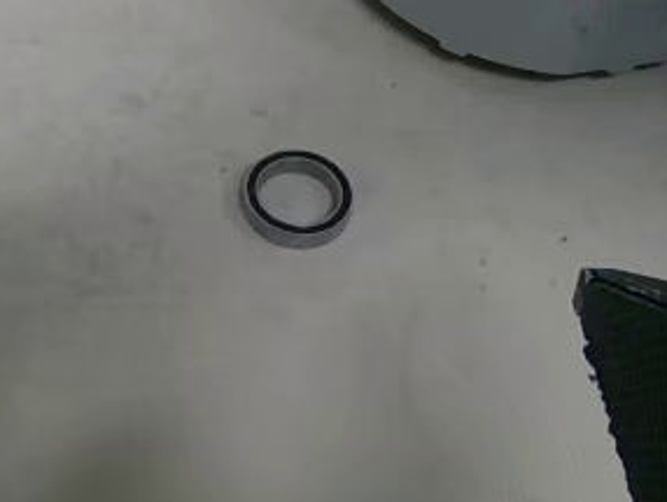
Along the camera's viewing axis, the surface at (213, 218) is 6 inches out.
The surface at (588, 171) sits deeper in the scene than the surface at (381, 321), by 1 inch.
The nearer to the camera, of the surface at (281, 493) and the surface at (197, 183), is the surface at (281, 493).
